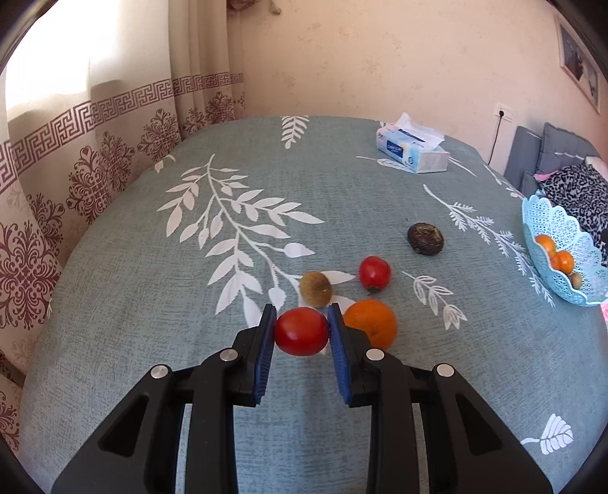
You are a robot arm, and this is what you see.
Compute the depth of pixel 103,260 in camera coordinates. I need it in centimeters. Its depth is about 18.6 centimeters.
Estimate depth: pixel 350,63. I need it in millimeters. It's about 822 millimeters away.
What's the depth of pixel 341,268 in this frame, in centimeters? Its depth is about 20.8 centimeters.
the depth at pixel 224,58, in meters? Roughly 0.547 meters.
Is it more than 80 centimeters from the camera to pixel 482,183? No.
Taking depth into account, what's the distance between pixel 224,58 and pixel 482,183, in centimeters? About 82.1 centimeters apart.
